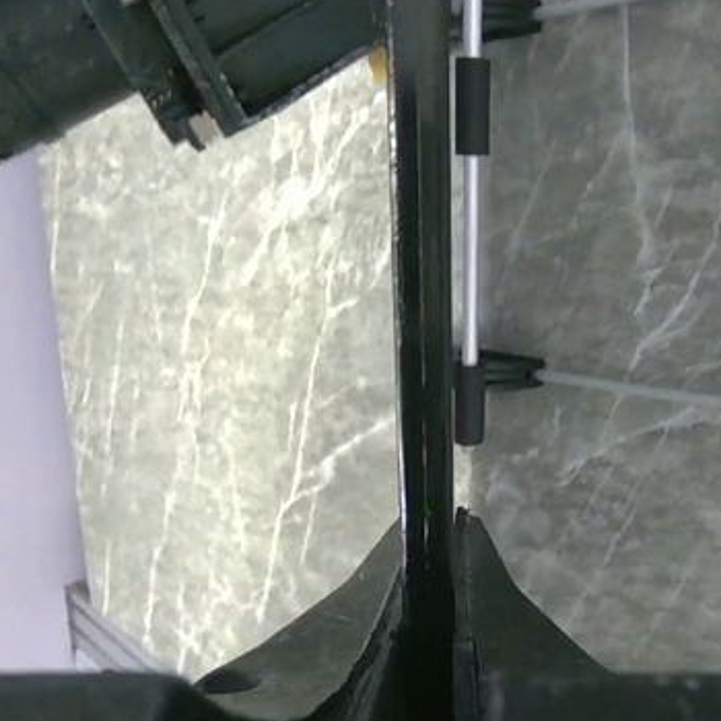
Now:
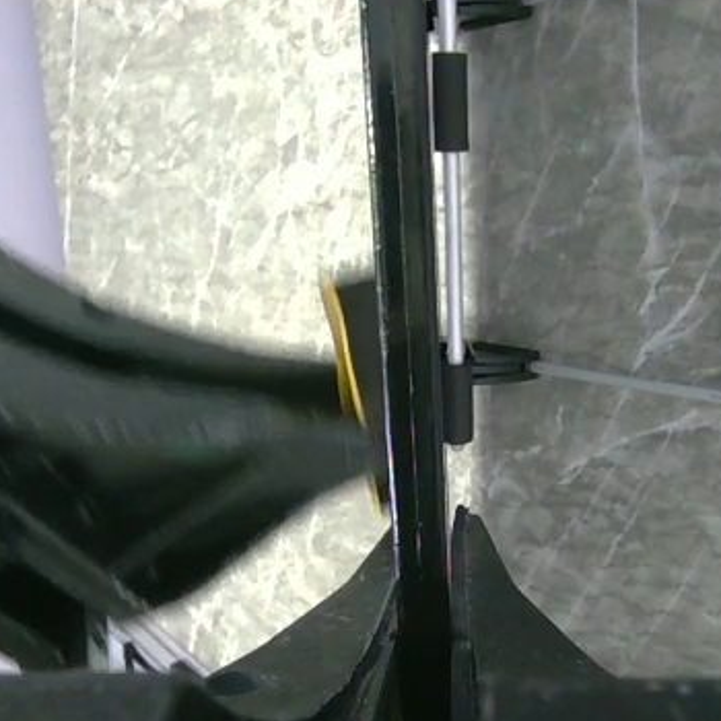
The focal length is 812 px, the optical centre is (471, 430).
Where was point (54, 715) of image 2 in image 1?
on the gripper
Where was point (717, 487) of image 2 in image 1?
[715, 481]
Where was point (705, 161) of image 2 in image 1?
[696, 164]
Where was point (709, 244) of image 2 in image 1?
[702, 243]
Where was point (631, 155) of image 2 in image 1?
[624, 160]
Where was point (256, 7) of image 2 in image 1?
hidden
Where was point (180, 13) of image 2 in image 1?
hidden
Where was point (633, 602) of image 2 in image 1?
[633, 601]
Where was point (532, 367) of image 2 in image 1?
[537, 375]
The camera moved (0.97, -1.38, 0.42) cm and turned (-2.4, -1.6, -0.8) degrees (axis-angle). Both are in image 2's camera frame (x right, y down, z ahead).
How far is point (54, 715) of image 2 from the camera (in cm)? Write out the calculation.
Match in image 1: it moves with the camera, so can't triangulate
Depth by eye ≈ 3.2 cm
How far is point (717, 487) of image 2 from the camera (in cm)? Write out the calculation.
Match in image 1: (715, 481)
Lens distortion: small
Without the rotation = (715, 481) rotated by (2.4, 1.6, 0.8) degrees = (739, 451)
Parallax in y = 451 − 487 = -36 px
Pixels from centre = 451 − 430 = 21 px
Depth = (focal length × move down − pixels from centre × move ahead) / parallax = (812 × (-1.38) − 21 × 0.42) / (-36) = (-1120.56 − 8.82) / (-36) = -1129.38 / (-36) = 31.4 cm
